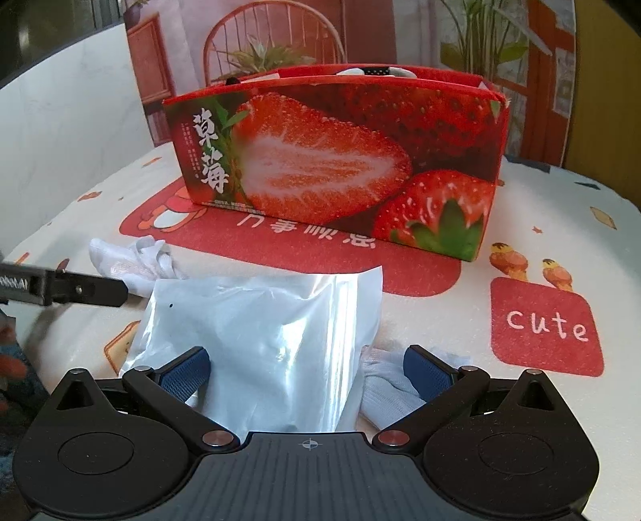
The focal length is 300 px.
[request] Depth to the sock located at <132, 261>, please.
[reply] 20.4 cm.
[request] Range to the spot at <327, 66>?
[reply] 34.1 cm.
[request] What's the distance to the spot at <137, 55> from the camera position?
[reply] 65.1 cm.
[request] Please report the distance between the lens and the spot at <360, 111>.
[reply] 17.0 cm.
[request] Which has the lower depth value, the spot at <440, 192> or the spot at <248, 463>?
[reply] The spot at <248, 463>.
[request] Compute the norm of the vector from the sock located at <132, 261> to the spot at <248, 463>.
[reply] 20.4 cm.
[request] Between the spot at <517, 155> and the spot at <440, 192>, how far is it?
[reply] 50.1 cm.
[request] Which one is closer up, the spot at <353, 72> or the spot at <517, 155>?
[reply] The spot at <353, 72>.
